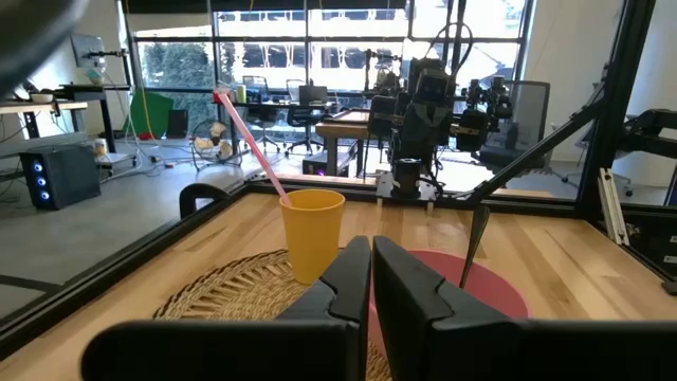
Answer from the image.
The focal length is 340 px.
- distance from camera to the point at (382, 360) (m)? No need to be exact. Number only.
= 0.32
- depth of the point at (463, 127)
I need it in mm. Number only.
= 556
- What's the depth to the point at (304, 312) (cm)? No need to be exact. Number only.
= 6
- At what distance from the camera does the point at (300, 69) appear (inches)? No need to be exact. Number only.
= 173
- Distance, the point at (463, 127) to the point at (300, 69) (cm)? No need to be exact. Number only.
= 418
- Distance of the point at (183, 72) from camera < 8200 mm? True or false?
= True.
